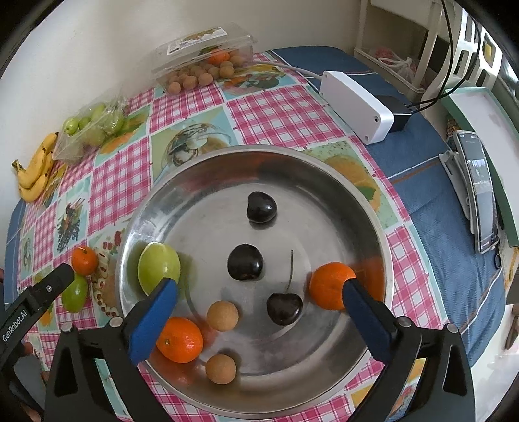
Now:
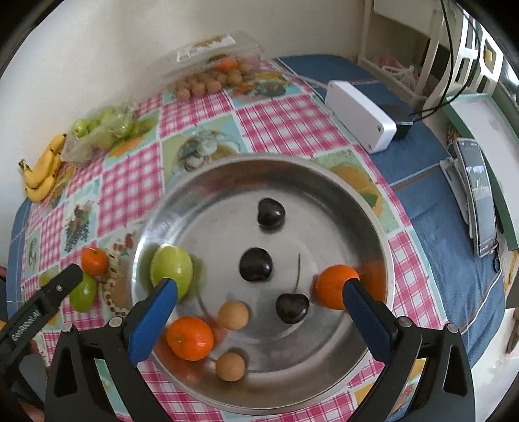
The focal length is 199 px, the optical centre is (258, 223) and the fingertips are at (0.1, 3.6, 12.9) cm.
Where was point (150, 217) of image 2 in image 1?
[138, 213]
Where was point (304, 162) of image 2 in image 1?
[297, 154]
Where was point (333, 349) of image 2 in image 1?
[330, 349]
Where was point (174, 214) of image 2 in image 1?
[162, 210]
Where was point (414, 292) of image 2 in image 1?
[414, 290]
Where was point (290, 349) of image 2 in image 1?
[283, 351]
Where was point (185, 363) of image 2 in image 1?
[175, 365]
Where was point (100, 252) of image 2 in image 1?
[90, 252]
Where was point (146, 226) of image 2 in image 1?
[133, 224]
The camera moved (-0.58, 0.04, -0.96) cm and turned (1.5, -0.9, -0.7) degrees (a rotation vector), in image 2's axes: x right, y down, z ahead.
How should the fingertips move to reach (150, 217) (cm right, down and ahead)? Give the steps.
Same point in image 1: (138, 213)
Lens distortion: too large to triangulate
Depth by eye ≈ 17.3 cm
Right of the camera ≈ -10.4 cm
Down from the camera ≈ -0.6 cm
From the fingertips = (right, down, depth) - fingertips = (-10.4, -0.6, 17.3) - (0.1, 3.6, 12.9) = (-10.5, -4.2, 4.4) cm
Between the fingers? no
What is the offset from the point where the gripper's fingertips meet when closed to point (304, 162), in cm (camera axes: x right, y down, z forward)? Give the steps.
Same point in image 1: (297, 154)
Lens distortion: small
Corrected for the turn = (297, 154) rotated by (-1.5, 0.9, 0.7) degrees = (301, 160)
Disparity in x = 301 - 304 = -3 px, too small to triangulate
Depth by eye ≈ 17.5 cm
Right of the camera ≈ 4.3 cm
Down from the camera ≈ -5.6 cm
From the fingertips = (right, down, depth) - fingertips = (4.3, -5.6, 17.5) - (0.1, 3.6, 12.9) = (4.2, -9.2, 4.6) cm
Between the fingers? no
